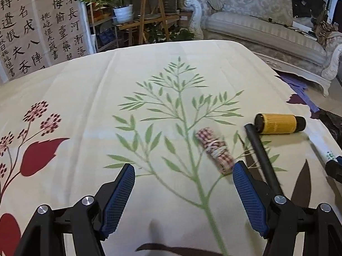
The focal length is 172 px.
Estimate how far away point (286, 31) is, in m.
1.233
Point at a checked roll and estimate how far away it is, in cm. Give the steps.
Position in the image: (215, 151)
Opposite edges: (209, 154), (226, 143)
Apparent span = √((226 - 209)² + (154 - 143)²) = 20 px
Real span ≈ 2.0 cm
Distance = focal length · real span / apparent span = 172 · 2.0 / 20 = 17.2 cm
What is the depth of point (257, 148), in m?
0.167
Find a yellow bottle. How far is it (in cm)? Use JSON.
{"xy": [279, 124], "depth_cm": 17.4}
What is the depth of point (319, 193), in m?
0.129
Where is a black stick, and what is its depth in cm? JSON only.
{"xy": [262, 155], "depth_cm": 16.0}
